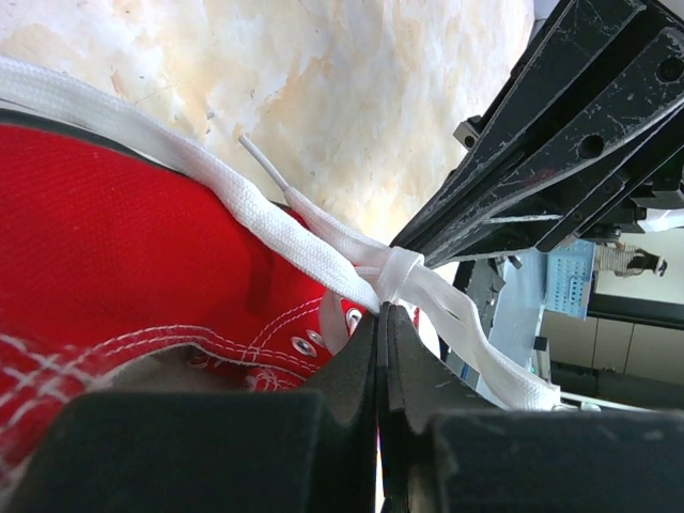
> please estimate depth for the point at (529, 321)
0.845m
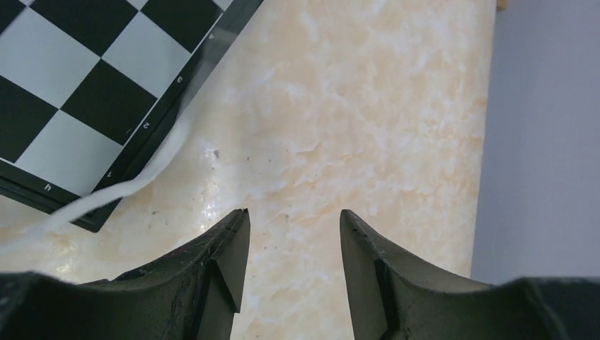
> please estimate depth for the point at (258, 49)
0.239m
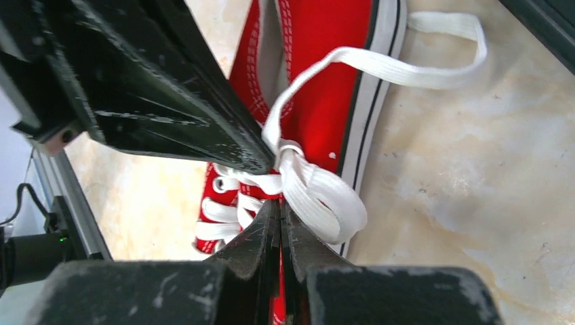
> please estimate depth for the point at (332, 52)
0.119m
